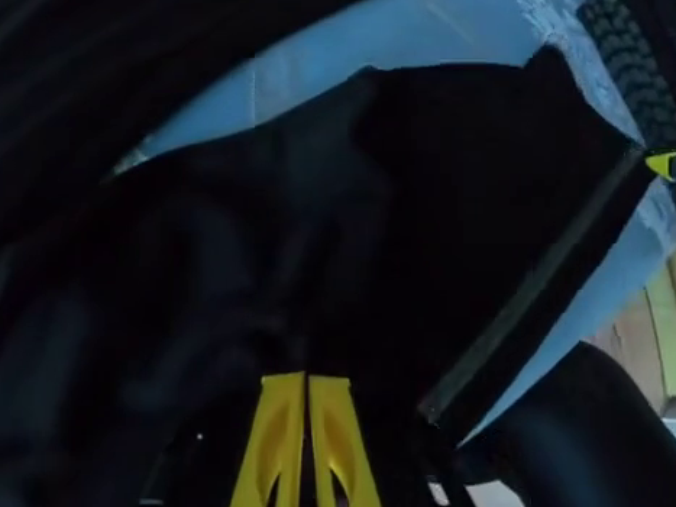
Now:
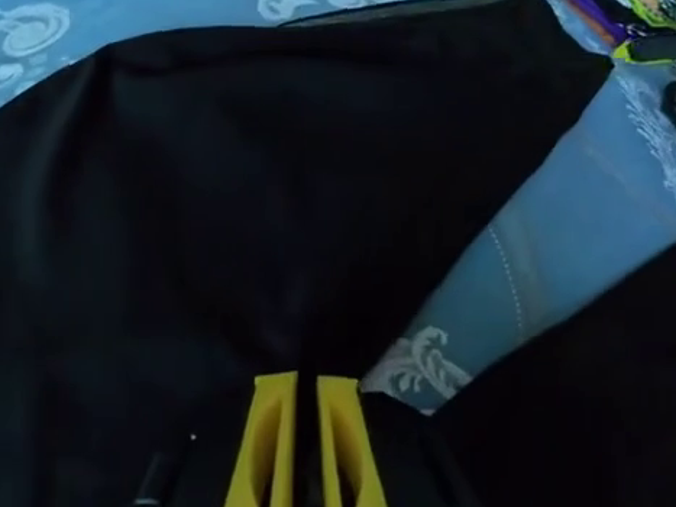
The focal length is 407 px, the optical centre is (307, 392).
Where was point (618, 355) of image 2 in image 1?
[379, 172]
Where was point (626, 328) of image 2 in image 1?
[402, 150]
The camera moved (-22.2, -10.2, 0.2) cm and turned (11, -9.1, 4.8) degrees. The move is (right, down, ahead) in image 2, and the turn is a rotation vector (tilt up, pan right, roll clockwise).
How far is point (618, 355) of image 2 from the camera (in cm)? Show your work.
In image 1: (379, 172)
Lens distortion: too large to triangulate
Depth by eye ≈ 35.4 cm
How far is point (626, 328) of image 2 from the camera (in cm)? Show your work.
In image 1: (402, 150)
Lens distortion: too large to triangulate
Depth by eye ≈ 36.6 cm
